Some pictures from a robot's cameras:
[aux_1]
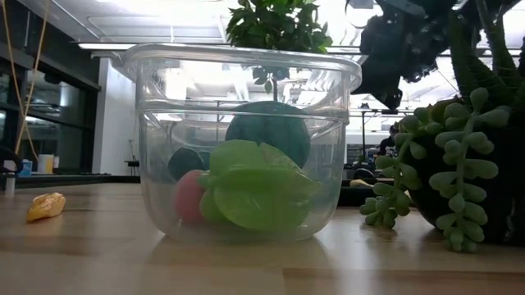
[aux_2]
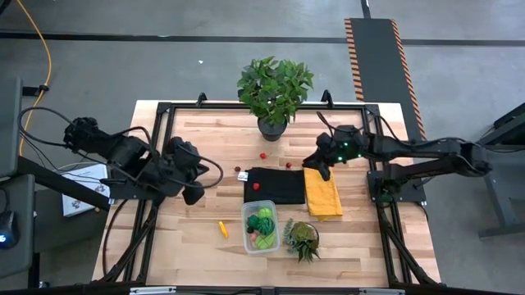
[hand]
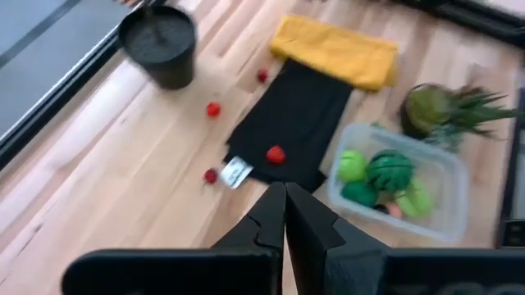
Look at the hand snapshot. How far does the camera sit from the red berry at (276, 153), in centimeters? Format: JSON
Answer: {"estimate_cm": 42.1}
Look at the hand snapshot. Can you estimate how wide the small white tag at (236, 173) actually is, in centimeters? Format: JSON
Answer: {"estimate_cm": 4.5}
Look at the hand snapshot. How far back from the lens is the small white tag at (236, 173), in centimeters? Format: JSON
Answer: {"estimate_cm": 42.4}
